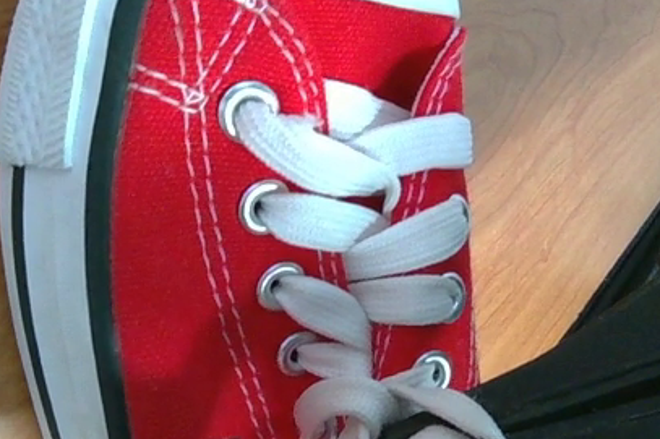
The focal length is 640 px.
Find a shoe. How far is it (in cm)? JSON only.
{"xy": [234, 143], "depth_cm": 9.9}
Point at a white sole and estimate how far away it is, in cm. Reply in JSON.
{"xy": [51, 89], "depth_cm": 8.9}
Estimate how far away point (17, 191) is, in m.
0.095
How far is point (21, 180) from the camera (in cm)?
9.4
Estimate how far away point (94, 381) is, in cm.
9.4
